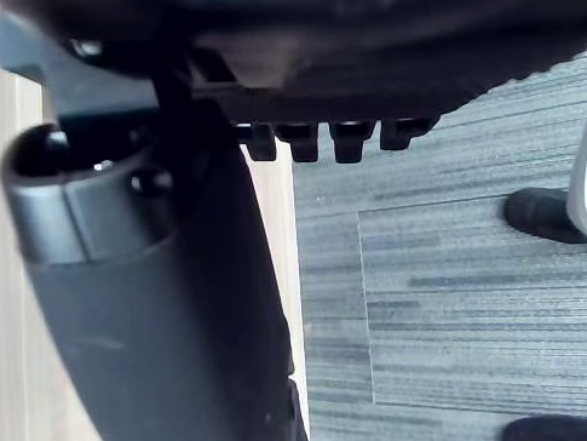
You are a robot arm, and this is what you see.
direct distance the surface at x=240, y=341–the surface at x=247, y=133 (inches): 2.1
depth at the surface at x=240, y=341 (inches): 2.4
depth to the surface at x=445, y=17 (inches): 1.7
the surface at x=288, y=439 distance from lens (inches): 3.2
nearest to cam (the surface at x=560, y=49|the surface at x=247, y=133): surface at x=560, y=49
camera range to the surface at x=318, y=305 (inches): 26.6
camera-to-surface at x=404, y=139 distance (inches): 4.1
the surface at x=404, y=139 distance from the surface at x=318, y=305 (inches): 23.7
